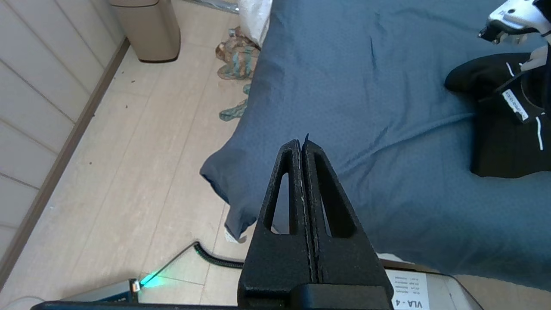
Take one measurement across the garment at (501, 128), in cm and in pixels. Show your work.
True size ≈ 19.1 cm
Edge pixels: (491, 55), (508, 177)
Size in the image = sqrt((508 - 491)^2 + (177 - 55)^2) = 123 px
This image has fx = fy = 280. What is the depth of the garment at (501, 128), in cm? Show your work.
Depth = focal length * true size / size in the image = 280 * 19.1 / 123 = 43.5 cm
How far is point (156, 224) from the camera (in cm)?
98.2
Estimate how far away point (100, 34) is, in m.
1.07
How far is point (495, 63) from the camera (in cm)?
41.8
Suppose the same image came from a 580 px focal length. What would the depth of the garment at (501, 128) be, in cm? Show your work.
Depth = focal length * true size / size in the image = 580 * 19.1 / 123 = 90.1 cm
